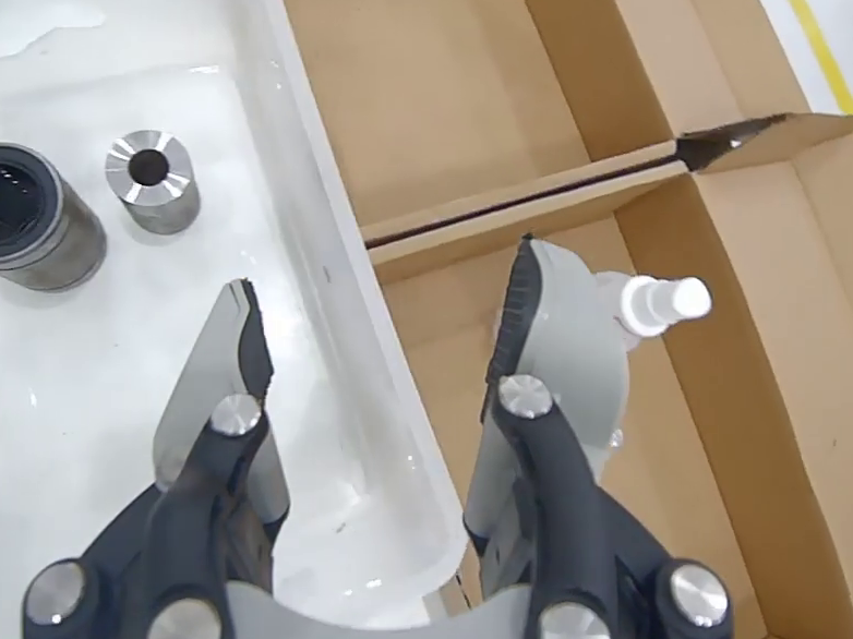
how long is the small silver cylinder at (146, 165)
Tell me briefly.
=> In real life, the small silver cylinder at (146, 165) is about 5.3cm long.
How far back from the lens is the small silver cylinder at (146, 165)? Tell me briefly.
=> The depth of the small silver cylinder at (146, 165) is 24.7cm.
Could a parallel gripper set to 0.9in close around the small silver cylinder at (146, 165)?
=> No
